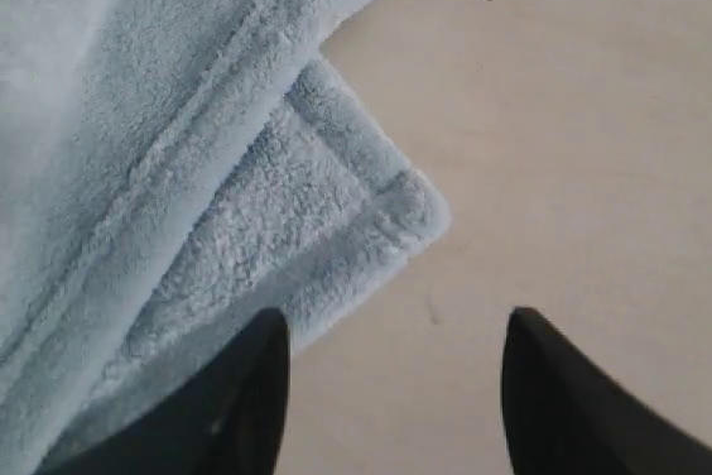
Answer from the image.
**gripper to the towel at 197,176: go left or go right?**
left

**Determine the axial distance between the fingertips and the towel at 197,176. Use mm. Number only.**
93

